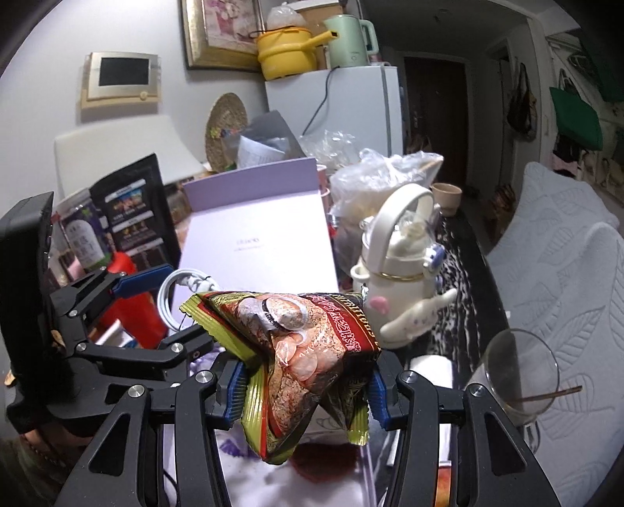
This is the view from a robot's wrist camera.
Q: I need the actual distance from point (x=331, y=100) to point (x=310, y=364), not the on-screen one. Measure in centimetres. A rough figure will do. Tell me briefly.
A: Straight-line distance, point (x=331, y=100) to point (x=310, y=364): 90 centimetres.
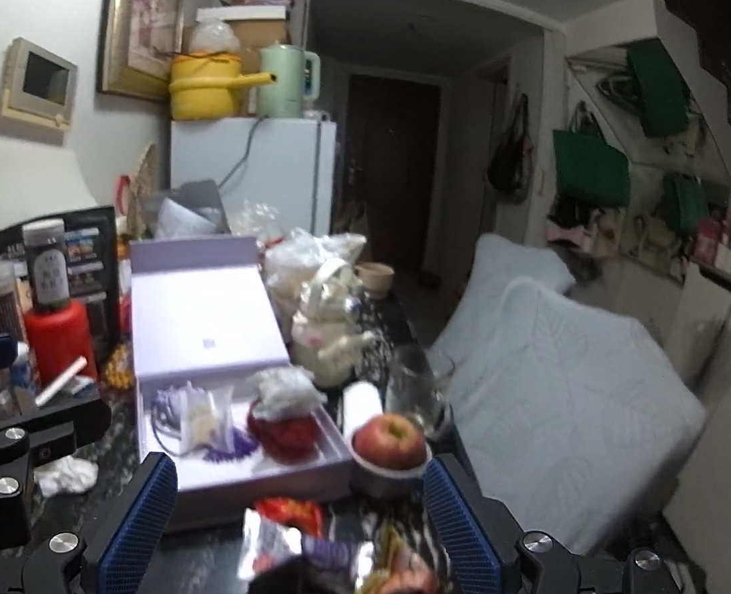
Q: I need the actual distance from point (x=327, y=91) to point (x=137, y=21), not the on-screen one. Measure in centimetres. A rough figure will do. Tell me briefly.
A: Straight-line distance, point (x=327, y=91) to point (x=137, y=21): 309 centimetres.
